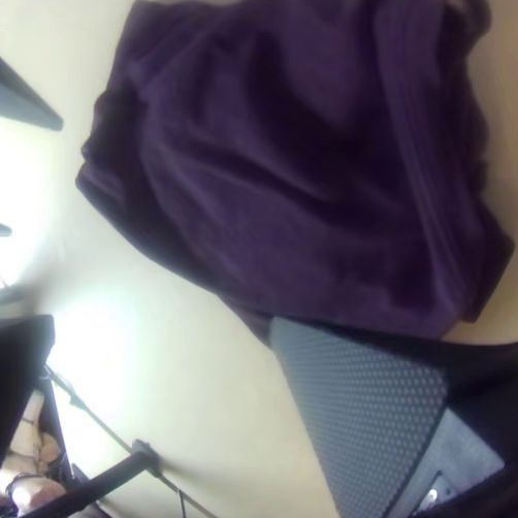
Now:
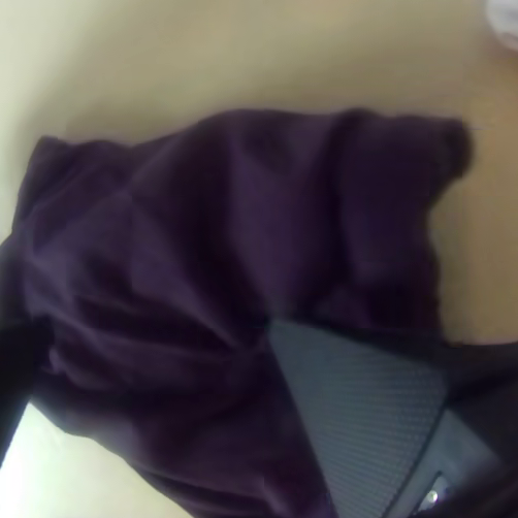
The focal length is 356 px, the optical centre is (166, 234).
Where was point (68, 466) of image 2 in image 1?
[189, 332]
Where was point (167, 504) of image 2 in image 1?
hidden
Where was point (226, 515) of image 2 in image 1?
hidden
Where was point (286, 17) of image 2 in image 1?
out of view
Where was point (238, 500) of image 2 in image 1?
hidden
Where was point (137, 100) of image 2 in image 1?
out of view
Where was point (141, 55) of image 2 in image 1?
out of view
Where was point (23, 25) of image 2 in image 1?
out of view
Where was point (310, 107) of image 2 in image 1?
out of view
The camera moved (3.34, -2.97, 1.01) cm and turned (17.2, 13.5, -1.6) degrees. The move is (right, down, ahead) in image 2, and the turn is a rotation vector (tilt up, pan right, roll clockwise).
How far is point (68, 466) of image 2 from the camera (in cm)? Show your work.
Match in image 1: (189, 332)
Lens distortion: too large to triangulate
Depth ≈ 24.4 cm
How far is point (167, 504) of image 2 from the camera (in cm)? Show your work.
Match in image 1: hidden, so can't triangulate
Depth ≈ 19.3 cm
